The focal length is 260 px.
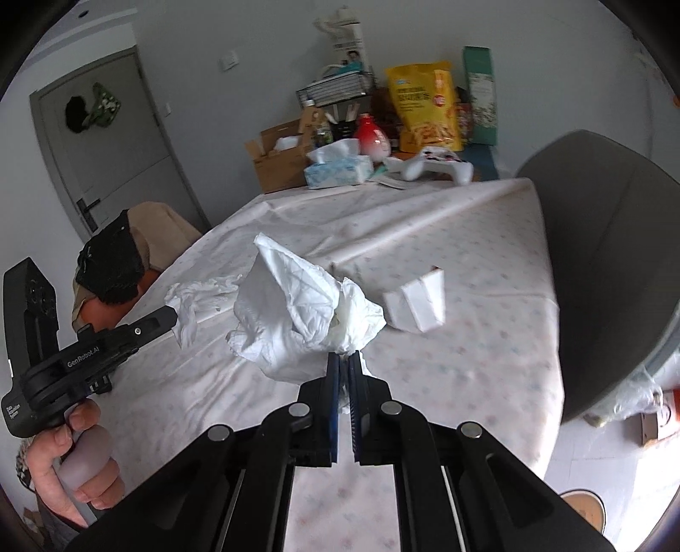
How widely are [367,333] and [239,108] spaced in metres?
1.407

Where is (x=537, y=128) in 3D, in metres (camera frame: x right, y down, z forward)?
(0.675, -0.558, 0.567)

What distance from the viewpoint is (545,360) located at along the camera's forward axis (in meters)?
0.177

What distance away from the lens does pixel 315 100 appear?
0.740 meters

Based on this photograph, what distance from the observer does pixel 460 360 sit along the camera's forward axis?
0.208m

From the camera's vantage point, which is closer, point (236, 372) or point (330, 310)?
point (330, 310)

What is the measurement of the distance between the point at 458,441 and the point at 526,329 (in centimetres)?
20.6

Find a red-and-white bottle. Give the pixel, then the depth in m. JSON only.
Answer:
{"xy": [372, 138], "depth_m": 0.593}

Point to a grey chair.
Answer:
[608, 263]

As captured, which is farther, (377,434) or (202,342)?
(202,342)

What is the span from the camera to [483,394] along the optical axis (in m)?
0.179

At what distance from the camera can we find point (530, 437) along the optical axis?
13.8 centimetres

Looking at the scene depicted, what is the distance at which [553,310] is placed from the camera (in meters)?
0.216

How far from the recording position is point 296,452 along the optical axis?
6.4 centimetres

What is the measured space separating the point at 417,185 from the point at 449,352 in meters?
0.381

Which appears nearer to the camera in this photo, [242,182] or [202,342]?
[202,342]

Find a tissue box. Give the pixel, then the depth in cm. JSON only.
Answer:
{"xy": [338, 168], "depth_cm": 53.2}

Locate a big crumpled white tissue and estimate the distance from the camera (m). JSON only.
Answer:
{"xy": [293, 314], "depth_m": 0.114}

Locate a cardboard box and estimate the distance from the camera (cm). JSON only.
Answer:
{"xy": [276, 161], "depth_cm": 61.4}

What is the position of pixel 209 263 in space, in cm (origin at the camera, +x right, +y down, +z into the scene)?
(-25.5, -5.3, 46.5)

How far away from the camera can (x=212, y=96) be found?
0.994 metres

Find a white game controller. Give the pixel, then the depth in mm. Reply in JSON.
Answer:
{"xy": [434, 168], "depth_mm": 471}

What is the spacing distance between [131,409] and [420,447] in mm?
379
